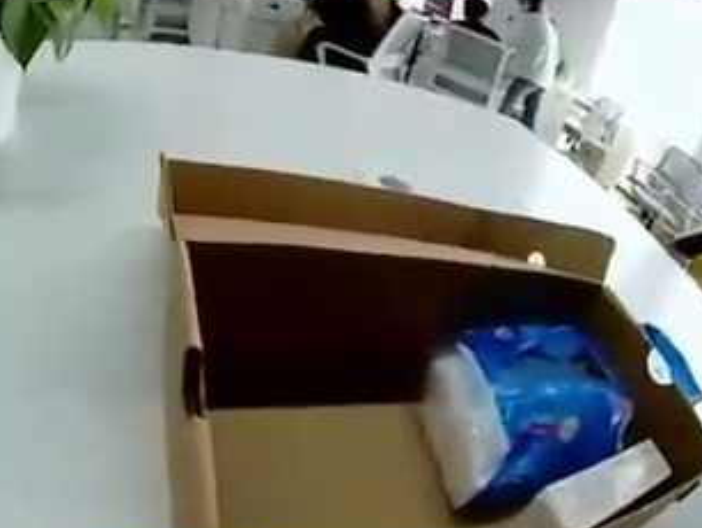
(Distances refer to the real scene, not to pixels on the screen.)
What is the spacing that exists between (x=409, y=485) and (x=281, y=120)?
51.3cm

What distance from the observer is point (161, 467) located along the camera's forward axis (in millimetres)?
198

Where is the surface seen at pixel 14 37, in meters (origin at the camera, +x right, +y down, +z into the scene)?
(-0.227, -0.179, 0.263)

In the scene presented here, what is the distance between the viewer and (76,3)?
0.353 meters

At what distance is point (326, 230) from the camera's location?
387 millimetres

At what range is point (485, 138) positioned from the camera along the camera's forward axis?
919 mm

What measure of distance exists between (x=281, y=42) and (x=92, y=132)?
2.701m

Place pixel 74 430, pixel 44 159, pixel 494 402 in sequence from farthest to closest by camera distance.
pixel 44 159 → pixel 494 402 → pixel 74 430

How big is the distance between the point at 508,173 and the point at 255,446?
26.77 inches

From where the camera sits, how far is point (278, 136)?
0.573 m

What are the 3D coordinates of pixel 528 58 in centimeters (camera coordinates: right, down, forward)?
(140.5, -151.8, 320.2)

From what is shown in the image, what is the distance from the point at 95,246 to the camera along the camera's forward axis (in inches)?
12.21

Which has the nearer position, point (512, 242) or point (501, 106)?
point (512, 242)

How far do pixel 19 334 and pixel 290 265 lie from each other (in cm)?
16.5

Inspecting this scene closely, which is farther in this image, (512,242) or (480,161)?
(480,161)

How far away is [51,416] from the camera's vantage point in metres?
0.195

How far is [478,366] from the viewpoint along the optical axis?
260 millimetres
